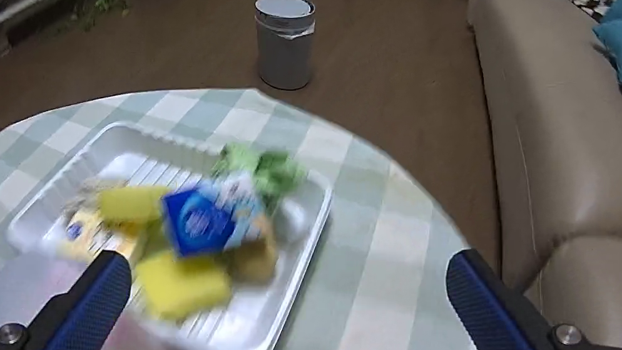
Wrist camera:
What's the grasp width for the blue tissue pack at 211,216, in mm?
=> I'd say 75 millimeters.
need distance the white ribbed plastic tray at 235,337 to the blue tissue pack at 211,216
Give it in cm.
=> 9.6 centimeters or so.
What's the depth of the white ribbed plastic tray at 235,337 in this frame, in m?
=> 0.263 meters.
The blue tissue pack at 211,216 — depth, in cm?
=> Its depth is about 27.5 centimeters.
